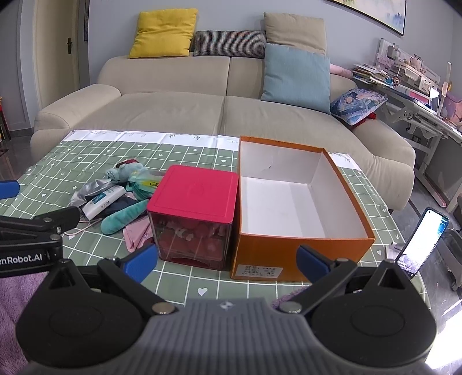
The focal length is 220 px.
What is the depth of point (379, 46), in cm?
106.6
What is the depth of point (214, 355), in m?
0.038
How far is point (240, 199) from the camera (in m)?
0.296
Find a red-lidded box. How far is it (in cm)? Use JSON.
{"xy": [191, 204], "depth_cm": 28.3}
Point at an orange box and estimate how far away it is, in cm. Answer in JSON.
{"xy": [296, 199], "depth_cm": 49.1}
